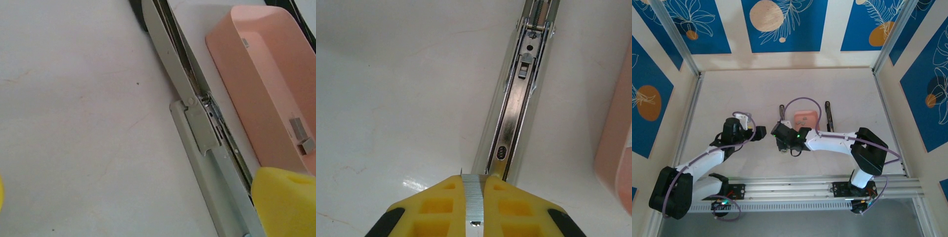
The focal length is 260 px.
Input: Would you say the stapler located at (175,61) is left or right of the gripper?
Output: right
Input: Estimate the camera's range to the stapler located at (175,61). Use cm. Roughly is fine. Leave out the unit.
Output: 22
